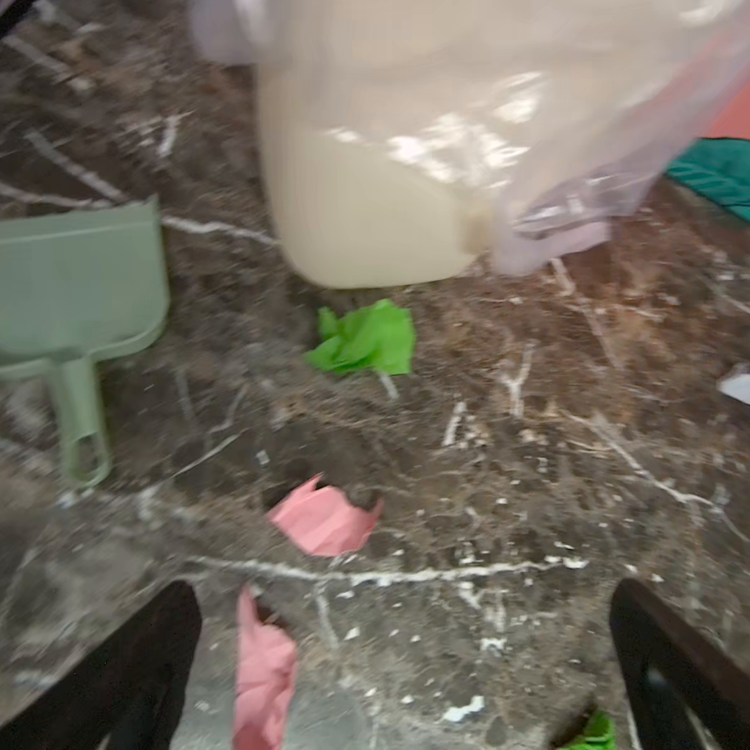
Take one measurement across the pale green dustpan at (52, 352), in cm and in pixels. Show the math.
True size ≈ 17.3 cm
Opposite edges: (39, 216), (65, 479)
Size in the image = √((65 − 39)² + (479 − 216)²) = 264 px
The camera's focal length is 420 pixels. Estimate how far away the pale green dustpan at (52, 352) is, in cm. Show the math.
Distance from the camera = focal length × true size / size in the image = 420 × 17.3 / 264 = 27.5 cm
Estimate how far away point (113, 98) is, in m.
0.339
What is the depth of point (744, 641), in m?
0.378
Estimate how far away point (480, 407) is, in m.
0.363
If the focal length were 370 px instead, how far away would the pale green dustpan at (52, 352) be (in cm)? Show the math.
Distance from the camera = focal length × true size / size in the image = 370 × 17.3 / 264 = 24.2 cm
